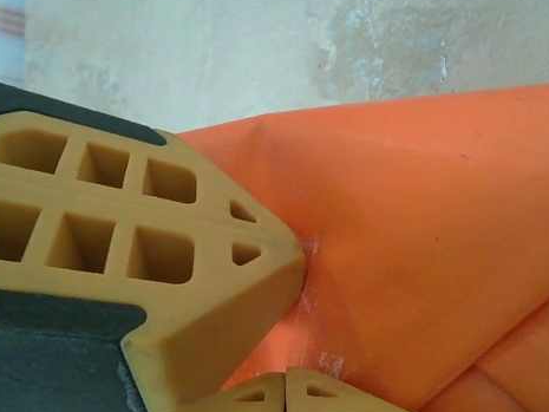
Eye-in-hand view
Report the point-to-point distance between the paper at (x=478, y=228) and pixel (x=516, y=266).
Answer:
0.007 m
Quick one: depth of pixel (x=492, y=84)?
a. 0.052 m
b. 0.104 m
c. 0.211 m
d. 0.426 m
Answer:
c.
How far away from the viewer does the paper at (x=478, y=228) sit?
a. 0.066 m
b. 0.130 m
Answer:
a.
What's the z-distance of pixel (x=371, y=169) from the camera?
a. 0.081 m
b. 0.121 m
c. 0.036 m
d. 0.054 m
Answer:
a.
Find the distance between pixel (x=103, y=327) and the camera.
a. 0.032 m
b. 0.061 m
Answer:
b.
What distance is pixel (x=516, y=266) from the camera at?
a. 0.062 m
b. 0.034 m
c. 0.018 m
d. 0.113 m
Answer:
a.
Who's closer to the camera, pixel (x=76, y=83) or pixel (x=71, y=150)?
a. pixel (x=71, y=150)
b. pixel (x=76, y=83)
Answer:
a.
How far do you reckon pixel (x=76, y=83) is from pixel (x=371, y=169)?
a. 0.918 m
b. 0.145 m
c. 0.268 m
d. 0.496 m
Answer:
d.
